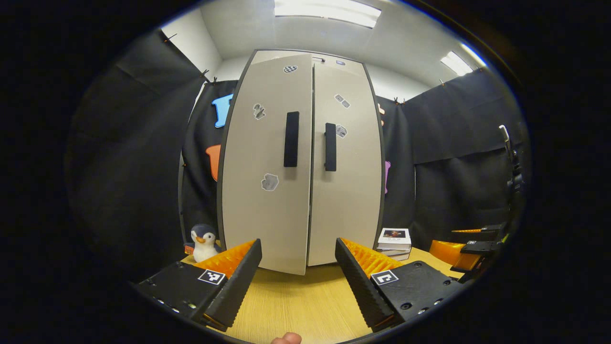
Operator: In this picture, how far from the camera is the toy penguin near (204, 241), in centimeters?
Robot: 46.3 cm
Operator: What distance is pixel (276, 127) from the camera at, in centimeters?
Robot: 38.9 cm
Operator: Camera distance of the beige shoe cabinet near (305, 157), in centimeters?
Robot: 37.1 cm
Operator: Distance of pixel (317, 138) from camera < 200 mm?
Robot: no
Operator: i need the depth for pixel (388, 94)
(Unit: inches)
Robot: 44.8 in
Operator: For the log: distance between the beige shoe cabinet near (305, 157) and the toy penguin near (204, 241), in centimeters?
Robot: 54.4 cm
